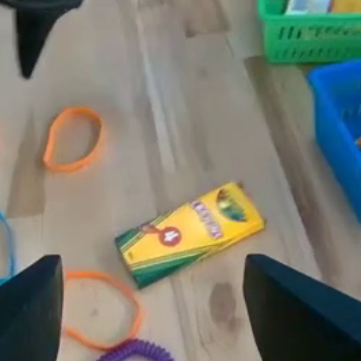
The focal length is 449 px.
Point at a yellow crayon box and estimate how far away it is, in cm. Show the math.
Position in the image: (191, 233)
Endpoints: (124, 264), (253, 202)
Size in the image = √((253 − 124)² + (264 − 202)²) = 143 px
True size ≈ 9.8 cm
Depth = focal length × true size ÷ size in the image = 449 × 9.8 ÷ 143 = 30.8 cm
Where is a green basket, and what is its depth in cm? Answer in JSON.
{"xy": [360, 8], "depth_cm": 37.0}
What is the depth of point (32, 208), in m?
0.35
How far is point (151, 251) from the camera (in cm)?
30.0
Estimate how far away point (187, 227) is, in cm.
30.6
